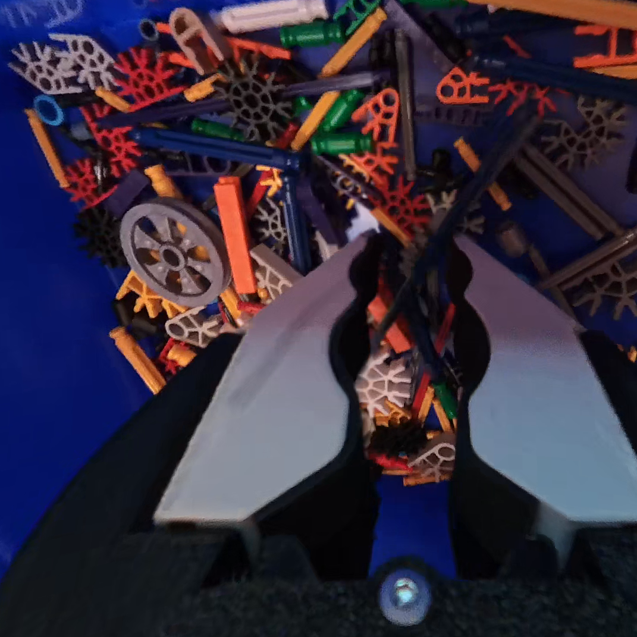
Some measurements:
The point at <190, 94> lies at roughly 14.3 cm from the camera.
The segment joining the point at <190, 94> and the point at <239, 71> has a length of 1.7 cm.
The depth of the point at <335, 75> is 13.1 cm.
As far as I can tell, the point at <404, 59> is 12.1 cm from the camera.
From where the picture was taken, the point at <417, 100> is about 12.9 cm away.
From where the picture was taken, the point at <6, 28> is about 14.2 cm away.
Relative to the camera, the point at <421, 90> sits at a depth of 12.7 cm.
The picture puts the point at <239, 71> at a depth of 13.5 cm.
